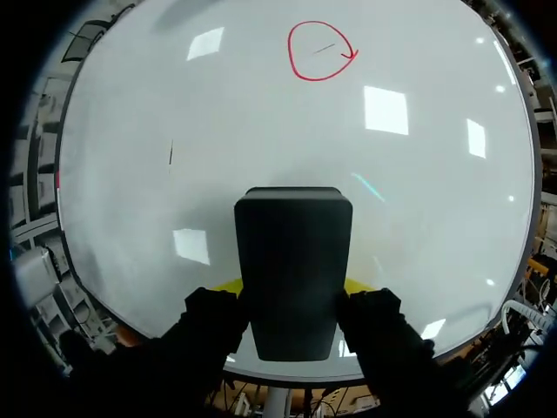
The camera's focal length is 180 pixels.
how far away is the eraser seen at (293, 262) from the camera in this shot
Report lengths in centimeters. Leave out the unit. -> 7.8
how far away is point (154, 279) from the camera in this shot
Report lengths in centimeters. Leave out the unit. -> 13.2
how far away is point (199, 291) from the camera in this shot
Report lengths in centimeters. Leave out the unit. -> 7.9
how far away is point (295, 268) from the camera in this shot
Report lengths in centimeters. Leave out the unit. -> 7.8
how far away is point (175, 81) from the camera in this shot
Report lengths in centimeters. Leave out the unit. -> 9.6
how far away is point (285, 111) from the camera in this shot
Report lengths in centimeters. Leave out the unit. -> 9.6
